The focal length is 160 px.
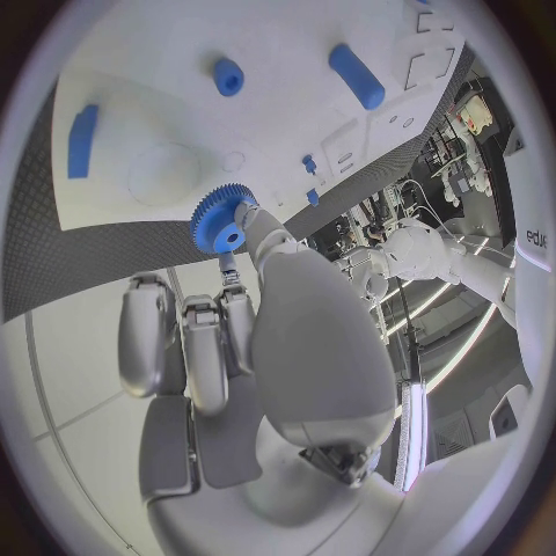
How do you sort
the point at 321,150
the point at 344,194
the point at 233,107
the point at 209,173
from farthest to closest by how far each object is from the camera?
the point at 344,194, the point at 321,150, the point at 209,173, the point at 233,107

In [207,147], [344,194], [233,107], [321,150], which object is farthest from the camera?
[344,194]

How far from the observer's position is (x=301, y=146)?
15.3cm

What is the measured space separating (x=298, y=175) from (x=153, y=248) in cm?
22.5

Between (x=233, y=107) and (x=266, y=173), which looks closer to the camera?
(x=233, y=107)

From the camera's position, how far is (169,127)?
69 mm

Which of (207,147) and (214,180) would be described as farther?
(214,180)

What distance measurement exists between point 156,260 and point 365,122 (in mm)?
334

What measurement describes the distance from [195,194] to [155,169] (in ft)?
0.175

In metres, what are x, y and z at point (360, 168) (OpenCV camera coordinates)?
(0.177, -0.176, 0.255)

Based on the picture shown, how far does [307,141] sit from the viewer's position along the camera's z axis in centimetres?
14.9

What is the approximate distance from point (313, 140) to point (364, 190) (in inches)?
15.22

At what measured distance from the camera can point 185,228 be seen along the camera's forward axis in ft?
0.646

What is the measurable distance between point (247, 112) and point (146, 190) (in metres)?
0.096

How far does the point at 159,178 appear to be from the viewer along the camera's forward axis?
0.323ft

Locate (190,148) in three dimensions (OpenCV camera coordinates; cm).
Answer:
(-6.3, -7.9, 9.4)

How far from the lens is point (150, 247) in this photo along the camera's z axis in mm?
174

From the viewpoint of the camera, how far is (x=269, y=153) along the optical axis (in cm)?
14.3

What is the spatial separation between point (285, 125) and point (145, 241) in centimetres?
19.3

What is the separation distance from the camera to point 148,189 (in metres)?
0.099

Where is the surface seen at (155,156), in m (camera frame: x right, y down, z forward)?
(-0.084, -0.069, 0.080)

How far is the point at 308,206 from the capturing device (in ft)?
1.175
